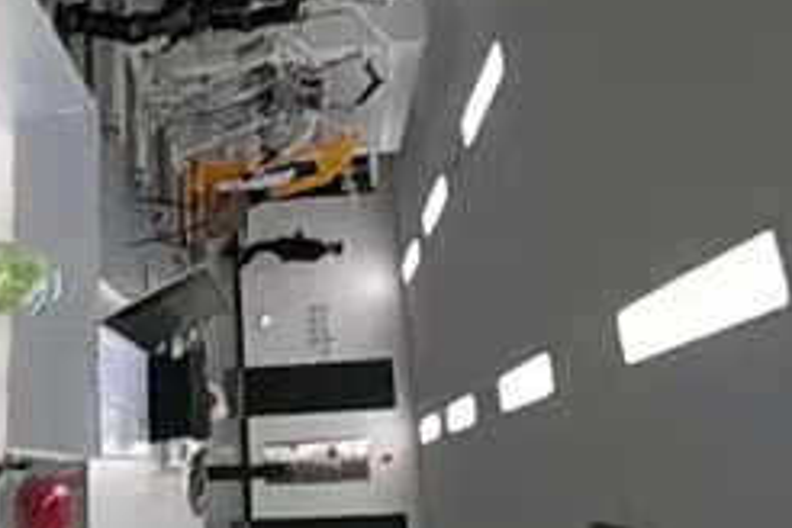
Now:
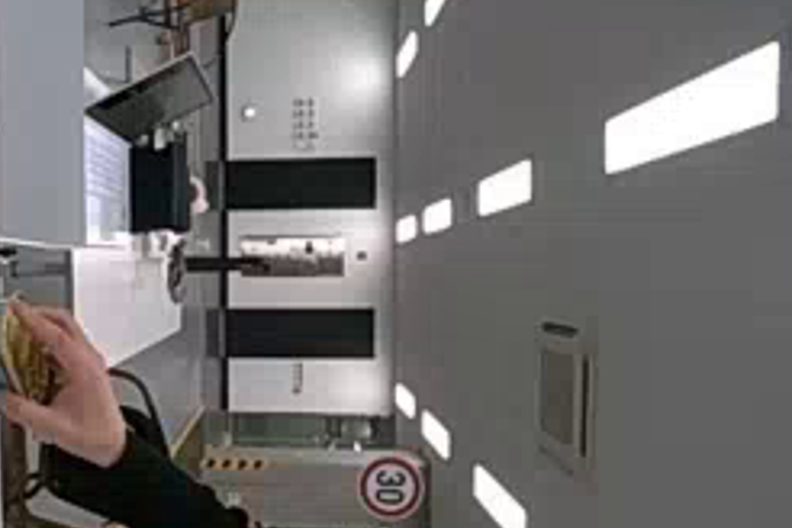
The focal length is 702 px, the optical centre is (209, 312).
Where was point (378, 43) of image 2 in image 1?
[383, 252]
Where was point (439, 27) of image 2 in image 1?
[439, 236]
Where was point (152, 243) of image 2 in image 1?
[172, 451]
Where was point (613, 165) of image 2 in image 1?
[632, 356]
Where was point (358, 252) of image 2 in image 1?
[383, 455]
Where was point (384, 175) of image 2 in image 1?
[402, 375]
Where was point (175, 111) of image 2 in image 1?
[191, 320]
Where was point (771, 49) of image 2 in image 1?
[766, 238]
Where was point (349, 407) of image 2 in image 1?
out of view
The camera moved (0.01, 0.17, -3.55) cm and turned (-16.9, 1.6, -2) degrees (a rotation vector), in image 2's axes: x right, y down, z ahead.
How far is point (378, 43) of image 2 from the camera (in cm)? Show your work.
In image 1: (383, 252)
Lens distortion: small
Without the rotation = (383, 252) rotated by (16.9, -1.6, 2) degrees = (380, 39)
Shift in y = 39 - 43 = -4 px, too small to triangulate
Depth by eye ≈ 645.4 cm
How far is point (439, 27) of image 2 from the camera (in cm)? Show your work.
In image 1: (439, 236)
Lens distortion: small
Without the rotation = (439, 236) rotated by (16.9, -1.6, 2) degrees = (441, 23)
Shift in y = 23 - 27 = -4 px, too small to triangulate
Depth by eye ≈ 589.4 cm
